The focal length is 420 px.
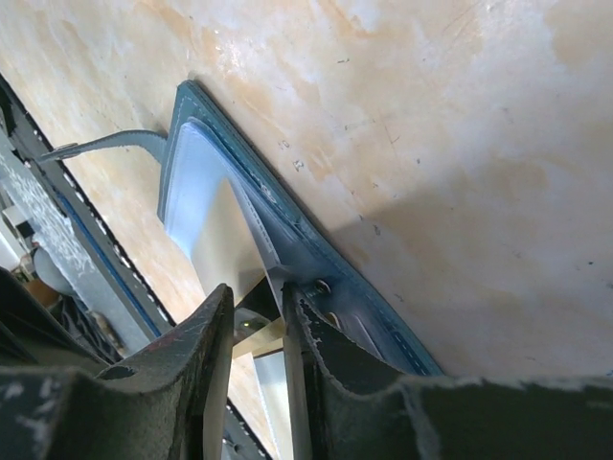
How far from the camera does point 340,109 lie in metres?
0.096

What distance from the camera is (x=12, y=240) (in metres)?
0.939

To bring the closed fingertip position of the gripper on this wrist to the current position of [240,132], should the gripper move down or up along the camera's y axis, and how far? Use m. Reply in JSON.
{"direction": "up", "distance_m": 0.052}

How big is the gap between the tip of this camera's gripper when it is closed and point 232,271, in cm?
1.7

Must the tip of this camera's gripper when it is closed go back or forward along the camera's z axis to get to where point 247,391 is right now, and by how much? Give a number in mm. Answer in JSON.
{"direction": "forward", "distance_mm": 147}

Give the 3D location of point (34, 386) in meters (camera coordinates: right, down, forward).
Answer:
(-0.021, 0.012, 0.030)

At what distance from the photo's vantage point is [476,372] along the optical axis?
4.44 inches

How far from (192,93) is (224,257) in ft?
0.206

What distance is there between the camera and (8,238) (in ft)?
3.069

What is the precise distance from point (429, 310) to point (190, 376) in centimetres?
6.8

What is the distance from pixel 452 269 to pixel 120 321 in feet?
1.821

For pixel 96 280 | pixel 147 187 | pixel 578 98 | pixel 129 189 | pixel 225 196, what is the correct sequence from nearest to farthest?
pixel 578 98, pixel 225 196, pixel 147 187, pixel 129 189, pixel 96 280

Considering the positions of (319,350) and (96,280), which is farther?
(96,280)

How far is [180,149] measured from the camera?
143 mm

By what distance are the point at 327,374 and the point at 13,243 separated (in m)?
1.125

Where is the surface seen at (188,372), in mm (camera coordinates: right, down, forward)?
(-21, 25, 70)

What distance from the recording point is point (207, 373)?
87mm

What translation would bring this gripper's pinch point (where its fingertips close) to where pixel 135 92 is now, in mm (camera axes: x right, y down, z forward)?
(-52, -77, 14)

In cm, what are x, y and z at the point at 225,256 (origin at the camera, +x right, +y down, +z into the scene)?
(-3.2, 1.0, 15.8)

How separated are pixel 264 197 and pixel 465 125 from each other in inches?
2.55

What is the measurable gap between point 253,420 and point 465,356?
0.872ft

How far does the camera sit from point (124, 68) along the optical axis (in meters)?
0.158

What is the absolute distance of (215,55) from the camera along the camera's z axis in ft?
0.378

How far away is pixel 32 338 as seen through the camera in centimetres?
16.8

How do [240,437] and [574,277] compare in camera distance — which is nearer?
[574,277]

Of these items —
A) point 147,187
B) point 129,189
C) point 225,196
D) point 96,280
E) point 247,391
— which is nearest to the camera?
point 225,196
